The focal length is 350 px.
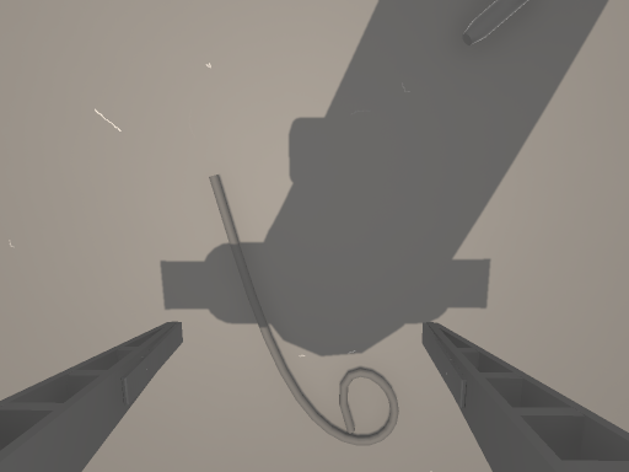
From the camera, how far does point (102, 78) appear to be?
0.177m

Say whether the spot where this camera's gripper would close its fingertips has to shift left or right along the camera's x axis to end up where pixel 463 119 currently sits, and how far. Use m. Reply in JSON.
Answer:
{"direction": "right", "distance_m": 0.081}

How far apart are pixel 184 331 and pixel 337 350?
0.290ft

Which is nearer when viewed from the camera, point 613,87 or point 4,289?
point 613,87

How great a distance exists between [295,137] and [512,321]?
157mm

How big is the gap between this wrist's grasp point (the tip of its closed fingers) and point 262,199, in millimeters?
77

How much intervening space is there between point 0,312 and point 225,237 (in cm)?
13.9

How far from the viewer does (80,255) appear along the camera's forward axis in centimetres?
19.4

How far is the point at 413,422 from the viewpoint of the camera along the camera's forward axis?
209 millimetres

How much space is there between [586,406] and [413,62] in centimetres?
21.9

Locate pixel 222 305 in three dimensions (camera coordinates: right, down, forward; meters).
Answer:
(-0.052, 0.039, 0.198)

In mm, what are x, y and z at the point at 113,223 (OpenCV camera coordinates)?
(-109, -7, 190)

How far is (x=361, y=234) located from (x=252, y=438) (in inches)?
5.58

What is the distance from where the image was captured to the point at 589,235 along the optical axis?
18.7cm

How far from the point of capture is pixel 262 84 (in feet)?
0.577

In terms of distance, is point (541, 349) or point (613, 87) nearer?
point (613, 87)

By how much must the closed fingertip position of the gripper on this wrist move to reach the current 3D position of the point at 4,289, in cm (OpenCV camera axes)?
(-17.1, -0.8, 5.8)

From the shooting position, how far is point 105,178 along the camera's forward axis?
18.6cm

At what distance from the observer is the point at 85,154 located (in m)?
0.184

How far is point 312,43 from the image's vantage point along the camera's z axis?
172 mm

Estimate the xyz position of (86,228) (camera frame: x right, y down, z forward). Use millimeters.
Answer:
(-124, -4, 191)

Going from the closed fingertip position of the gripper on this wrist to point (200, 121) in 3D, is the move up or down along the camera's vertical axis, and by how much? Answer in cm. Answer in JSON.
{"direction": "up", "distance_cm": 9.8}

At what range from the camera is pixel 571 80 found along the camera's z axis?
17.3 centimetres

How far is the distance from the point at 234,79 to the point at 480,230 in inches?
5.93

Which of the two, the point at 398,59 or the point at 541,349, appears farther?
the point at 541,349
